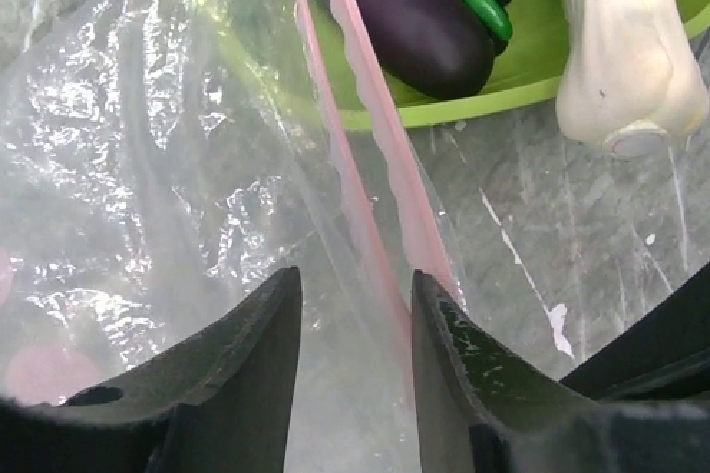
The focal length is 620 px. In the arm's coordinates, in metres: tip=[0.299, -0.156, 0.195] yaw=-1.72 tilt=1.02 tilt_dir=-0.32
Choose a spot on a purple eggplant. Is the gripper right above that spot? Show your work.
Purple eggplant: at (431, 42)
Where the gripper would land: (279, 280)
Error right in the picture: about 0.059 m
Error up in the picture: about 0.111 m
Picture right, in the arm's axes = (cos(yaw), sin(yaw)) = (cos(-1.72), sin(-1.72)) = (-0.149, -0.989)
Picture up, in the arm's axes = (-sin(yaw), cos(yaw)) = (0.989, -0.149)
Move = error right * picture right + error up * picture up = 0.059 * (-0.149, -0.989) + 0.111 * (0.989, -0.149) = (0.101, -0.075) m
Target = tip + move = (0.299, -0.156) + (0.101, -0.075) = (0.400, -0.231) m
Distance to move = sqrt(0.101^2 + (-0.075)^2) = 0.126 m
Lined up (within 0.02 m)? 0.126 >= 0.02, so no
